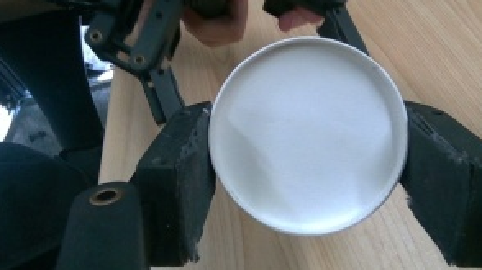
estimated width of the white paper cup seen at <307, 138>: 51mm
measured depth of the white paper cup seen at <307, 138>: 94mm
